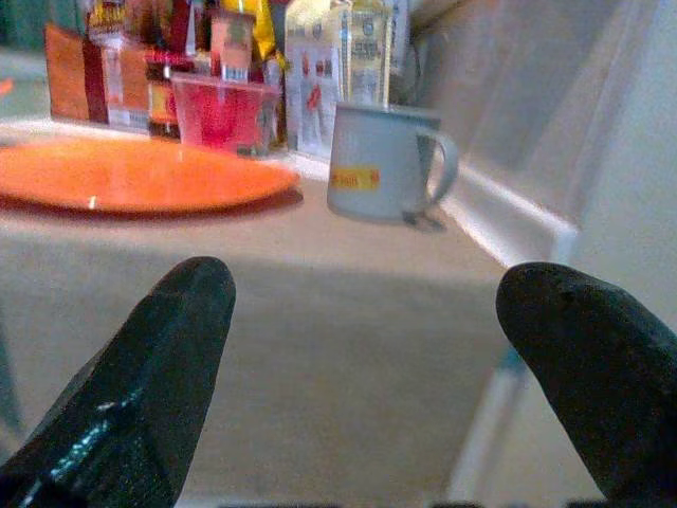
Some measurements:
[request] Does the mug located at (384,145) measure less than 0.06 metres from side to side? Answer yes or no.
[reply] no
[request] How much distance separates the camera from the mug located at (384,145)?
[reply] 0.296 metres
